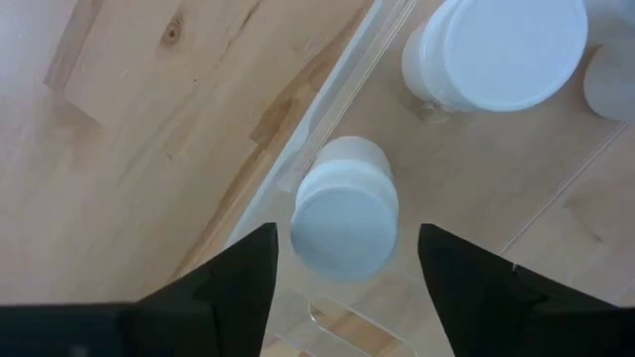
What depth does the camera see the spot at x=318, y=217 at? Reply in plain English.
=> The distance between the lens and the spot at x=318, y=217 is 10.7 cm.
Which is the far one, the spot at x=545, y=202 or the spot at x=422, y=320? Reply in plain English.
=> Between the spot at x=545, y=202 and the spot at x=422, y=320, the object deeper in the scene is the spot at x=422, y=320.
Find the real distance, not the image one, between the spot at x=244, y=338 and the spot at x=477, y=69. Reply in plain English.
=> The spot at x=244, y=338 and the spot at x=477, y=69 are 8.9 cm apart.
What is the distance between the camera and the spot at x=244, y=338? Reply in plain English.
=> Relative to the camera, the spot at x=244, y=338 sits at a depth of 7.3 cm.
How far off is the spot at x=477, y=69 from whoever took this picture? Reply in plain English.
=> The depth of the spot at x=477, y=69 is 8.5 cm.
What is the direct line distance between the spot at x=545, y=202 and the spot at x=318, y=217? Reply in plain English.
=> A string stretched from the spot at x=545, y=202 to the spot at x=318, y=217 would measure 14.3 cm.
